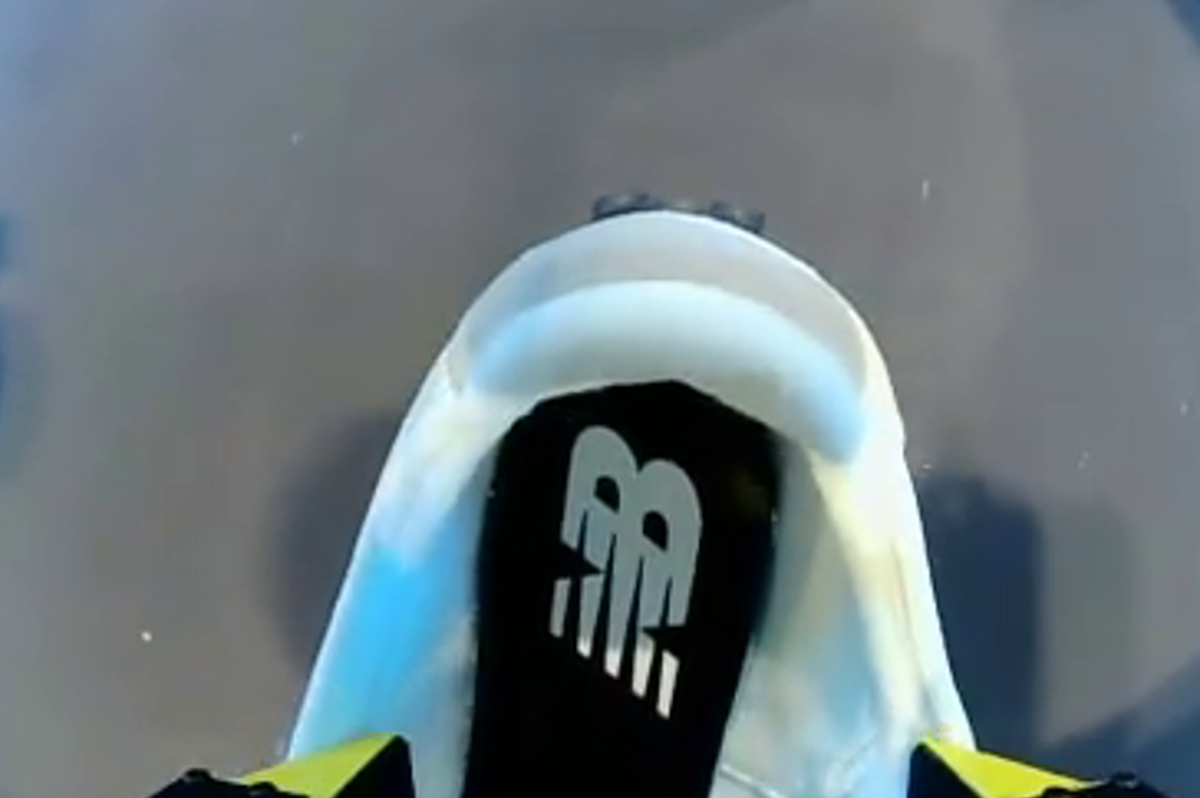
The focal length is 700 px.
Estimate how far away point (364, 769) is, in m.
0.09
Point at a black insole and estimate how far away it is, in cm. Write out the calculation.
Location: (578, 717)
Opposite edges: (478, 652), (740, 681)
Span in pixels = sqrt((740 - 478)**2 + (681 - 652)**2) = 264 px
Actual span ~ 5.5 cm
Distance from the camera = focal length * actual span / span in pixels = 700 * 5.5 / 264 = 14.6 cm
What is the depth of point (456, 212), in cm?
18.1
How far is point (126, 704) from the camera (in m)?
0.18
